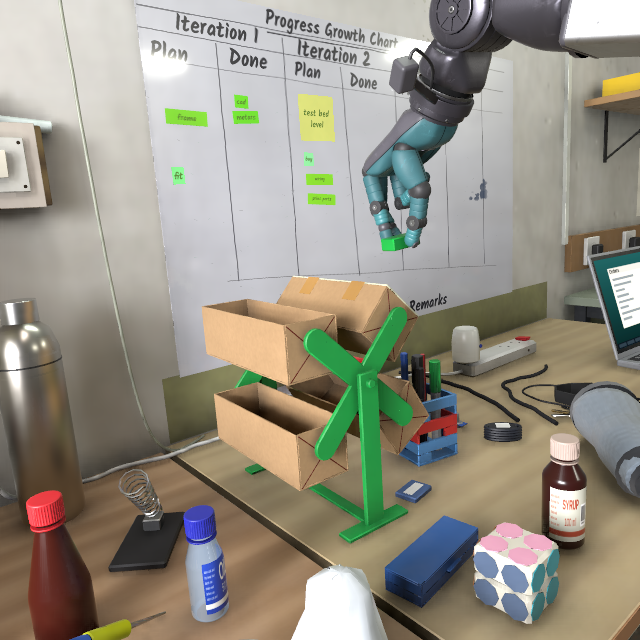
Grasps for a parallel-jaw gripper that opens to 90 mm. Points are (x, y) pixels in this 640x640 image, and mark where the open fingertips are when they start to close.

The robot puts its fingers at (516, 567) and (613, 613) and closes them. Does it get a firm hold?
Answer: No

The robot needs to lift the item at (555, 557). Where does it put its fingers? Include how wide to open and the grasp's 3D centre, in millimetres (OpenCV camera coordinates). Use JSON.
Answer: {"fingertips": [[466, 569], [568, 578]], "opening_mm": 86, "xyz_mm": [176, 227, 484]}

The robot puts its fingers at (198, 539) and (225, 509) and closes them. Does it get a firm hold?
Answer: No

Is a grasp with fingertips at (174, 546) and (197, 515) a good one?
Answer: No

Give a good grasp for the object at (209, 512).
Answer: [[174, 549], [229, 537]]

